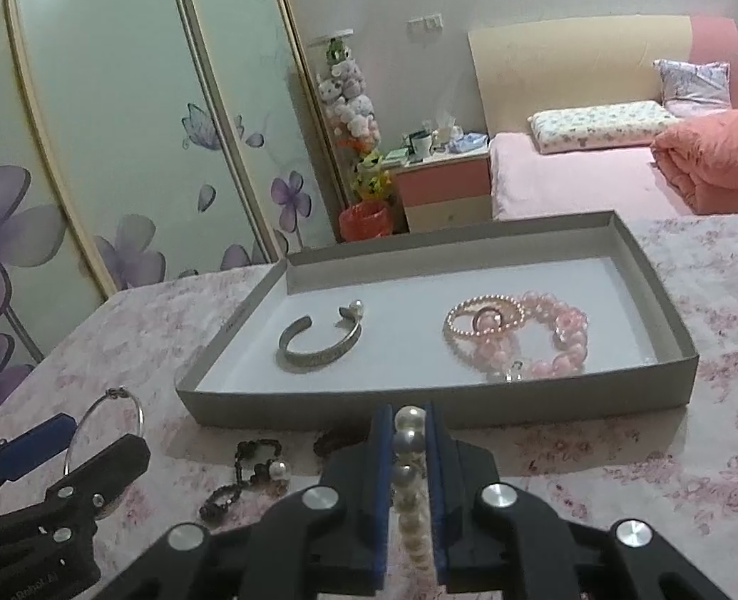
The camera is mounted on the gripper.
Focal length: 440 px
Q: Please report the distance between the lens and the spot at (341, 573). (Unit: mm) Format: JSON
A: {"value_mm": 65}
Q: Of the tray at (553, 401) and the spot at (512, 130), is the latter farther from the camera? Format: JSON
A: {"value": true}
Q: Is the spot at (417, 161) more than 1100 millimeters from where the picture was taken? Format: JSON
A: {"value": true}
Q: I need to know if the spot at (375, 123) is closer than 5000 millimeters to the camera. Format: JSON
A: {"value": true}
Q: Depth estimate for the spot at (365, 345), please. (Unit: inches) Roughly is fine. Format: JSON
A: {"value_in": 13}
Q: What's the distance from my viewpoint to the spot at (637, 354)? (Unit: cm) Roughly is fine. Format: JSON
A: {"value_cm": 23}
